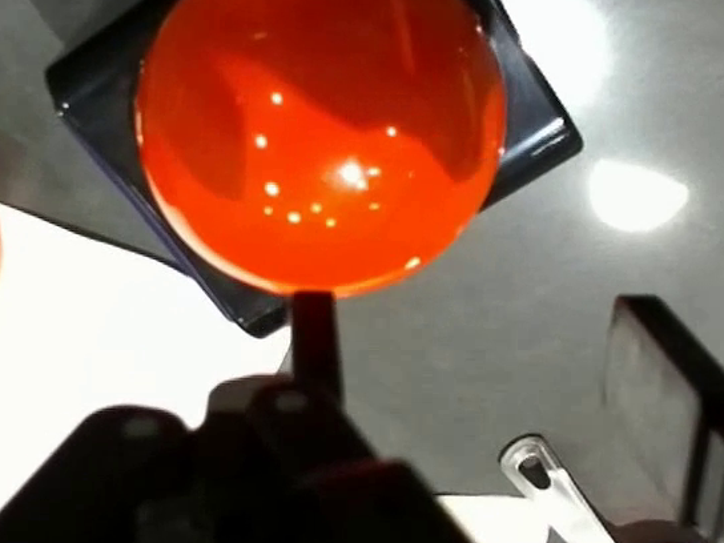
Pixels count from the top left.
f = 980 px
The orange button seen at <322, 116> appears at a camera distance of 21 cm.
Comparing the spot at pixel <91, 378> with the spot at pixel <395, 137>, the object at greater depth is the spot at pixel <91, 378>.
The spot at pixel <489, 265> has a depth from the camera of 35 cm.
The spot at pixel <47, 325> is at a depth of 35 cm.
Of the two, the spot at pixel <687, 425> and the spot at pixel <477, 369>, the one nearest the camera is the spot at pixel <687, 425>.
